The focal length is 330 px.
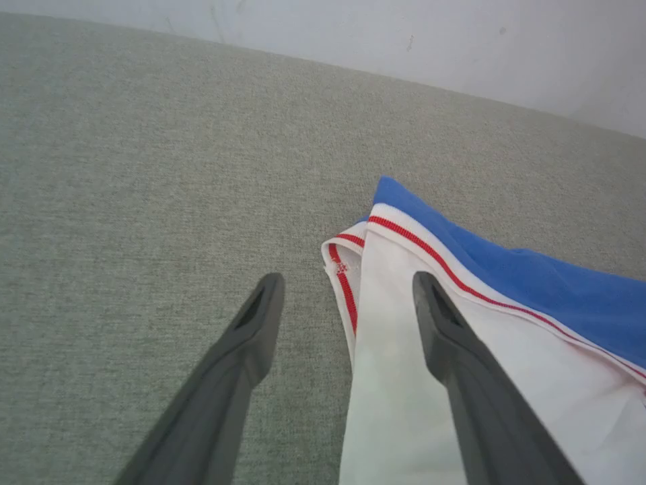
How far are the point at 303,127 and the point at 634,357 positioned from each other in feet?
0.836

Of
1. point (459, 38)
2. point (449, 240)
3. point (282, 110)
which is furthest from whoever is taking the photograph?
point (459, 38)

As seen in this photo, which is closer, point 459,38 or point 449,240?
point 449,240

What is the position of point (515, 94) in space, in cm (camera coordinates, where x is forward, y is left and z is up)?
(52.1, -32.6, 25.1)

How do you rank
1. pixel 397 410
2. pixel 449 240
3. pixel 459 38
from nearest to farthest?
1. pixel 397 410
2. pixel 449 240
3. pixel 459 38

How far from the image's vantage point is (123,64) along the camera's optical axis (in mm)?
273

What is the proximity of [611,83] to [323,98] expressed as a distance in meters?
0.553

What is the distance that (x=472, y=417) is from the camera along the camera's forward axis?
0.061m

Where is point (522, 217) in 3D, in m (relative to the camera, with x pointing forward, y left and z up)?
(0.232, -0.148, 0.018)

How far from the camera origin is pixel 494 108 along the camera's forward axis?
0.348m

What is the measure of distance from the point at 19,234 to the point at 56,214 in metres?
0.017

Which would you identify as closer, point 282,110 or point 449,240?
point 449,240

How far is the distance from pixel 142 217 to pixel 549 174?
31.5 centimetres

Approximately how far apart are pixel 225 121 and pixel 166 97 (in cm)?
5.0

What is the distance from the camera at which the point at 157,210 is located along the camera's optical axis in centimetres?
18.7

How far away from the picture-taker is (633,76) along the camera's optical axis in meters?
0.484

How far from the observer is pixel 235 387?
0.073m

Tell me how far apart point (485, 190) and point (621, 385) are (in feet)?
0.489

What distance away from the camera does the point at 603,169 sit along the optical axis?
0.305m

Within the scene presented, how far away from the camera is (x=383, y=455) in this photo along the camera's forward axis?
0.130 m

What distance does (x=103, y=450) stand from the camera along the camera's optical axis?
13.1 cm

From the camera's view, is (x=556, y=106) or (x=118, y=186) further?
(x=556, y=106)

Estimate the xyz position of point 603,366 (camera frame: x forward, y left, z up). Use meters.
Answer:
(0.156, -0.145, -0.065)
